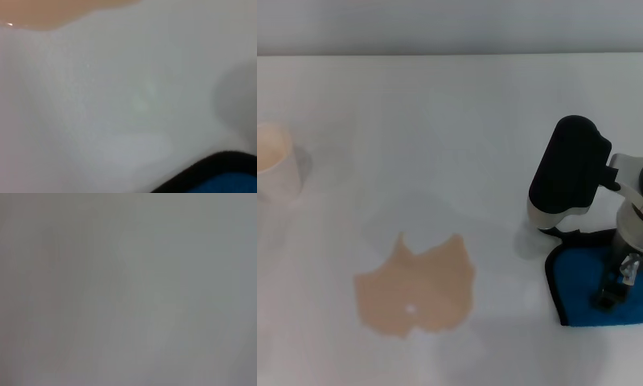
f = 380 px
1. What's the camera's distance to the spot at (x=49, y=72)?
A) 4.8 inches B) 7.6 inches
B) 7.6 inches
2. Quick one: depth of the spot at (x=140, y=151)?
A) 32.2 inches B) 7.6 inches C) 15.6 inches
B) 7.6 inches
3. the depth at the spot at (x=58, y=80)?
A) 7.6 inches B) 4.5 inches
A) 7.6 inches
4. How far is the spot at (x=116, y=155) from where the picture was taken?
A) 7.6 inches B) 3.7 inches
A) 7.6 inches
